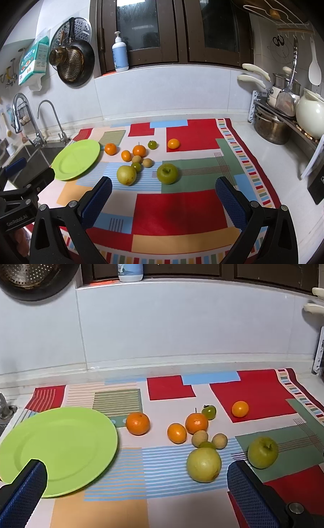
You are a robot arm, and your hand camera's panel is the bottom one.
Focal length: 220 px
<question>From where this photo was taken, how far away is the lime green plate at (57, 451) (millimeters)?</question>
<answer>Roughly 331 mm from the viewpoint.</answer>
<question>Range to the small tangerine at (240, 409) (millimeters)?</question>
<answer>That's 414 mm.</answer>
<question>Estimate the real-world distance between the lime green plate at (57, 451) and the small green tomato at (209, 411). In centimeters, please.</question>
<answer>That's roughly 28.4 cm.</answer>
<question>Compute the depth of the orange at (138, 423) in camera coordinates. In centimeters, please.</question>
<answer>I'd say 36.7 cm.</answer>
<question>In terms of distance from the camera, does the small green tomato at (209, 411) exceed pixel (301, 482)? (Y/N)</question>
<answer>Y</answer>
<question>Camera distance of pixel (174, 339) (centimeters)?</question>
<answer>It's about 52.9 cm away.</answer>
